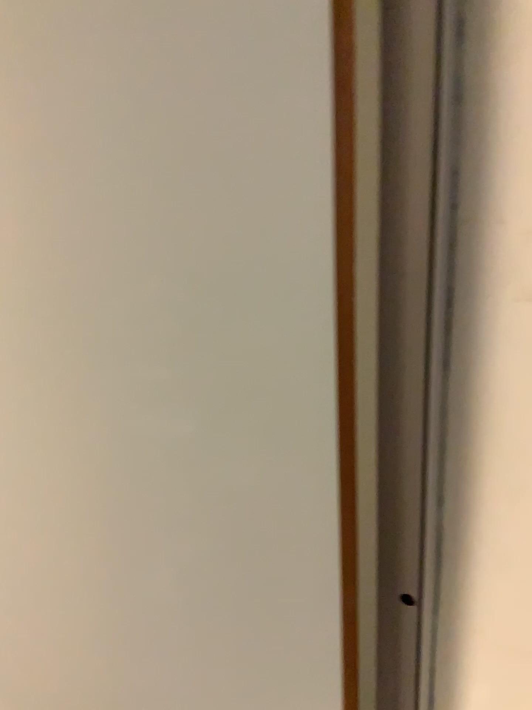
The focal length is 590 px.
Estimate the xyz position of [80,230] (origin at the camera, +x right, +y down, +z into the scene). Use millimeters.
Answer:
(-134, -85, 428)

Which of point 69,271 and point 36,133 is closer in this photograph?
point 36,133

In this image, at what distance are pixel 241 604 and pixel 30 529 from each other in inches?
7.8

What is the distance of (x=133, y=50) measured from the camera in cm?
39

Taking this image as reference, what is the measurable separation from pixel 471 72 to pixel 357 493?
63cm

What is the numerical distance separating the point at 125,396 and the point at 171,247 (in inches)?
5.0

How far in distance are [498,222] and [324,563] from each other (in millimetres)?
326

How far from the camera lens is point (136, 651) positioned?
1.80 feet

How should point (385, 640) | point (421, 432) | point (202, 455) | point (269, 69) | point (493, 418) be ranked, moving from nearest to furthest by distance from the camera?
point (269, 69), point (202, 455), point (493, 418), point (421, 432), point (385, 640)

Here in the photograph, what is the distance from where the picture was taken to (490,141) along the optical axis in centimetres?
46

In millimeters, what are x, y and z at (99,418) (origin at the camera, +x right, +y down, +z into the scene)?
(-133, 58, 475)

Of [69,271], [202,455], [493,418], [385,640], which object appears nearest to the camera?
[69,271]

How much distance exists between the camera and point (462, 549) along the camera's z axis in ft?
1.87

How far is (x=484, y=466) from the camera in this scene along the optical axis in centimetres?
54

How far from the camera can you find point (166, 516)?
19.8 inches

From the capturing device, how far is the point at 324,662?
22.4 inches

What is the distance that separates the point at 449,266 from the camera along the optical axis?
1.59 feet

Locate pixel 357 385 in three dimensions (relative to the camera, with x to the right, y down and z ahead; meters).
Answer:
(0.11, 0.05, 0.73)

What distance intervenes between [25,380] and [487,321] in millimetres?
382

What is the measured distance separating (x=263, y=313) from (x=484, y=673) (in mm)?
444

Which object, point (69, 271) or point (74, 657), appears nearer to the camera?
point (69, 271)

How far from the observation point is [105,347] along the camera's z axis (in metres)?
0.46

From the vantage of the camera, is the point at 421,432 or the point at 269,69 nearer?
the point at 269,69
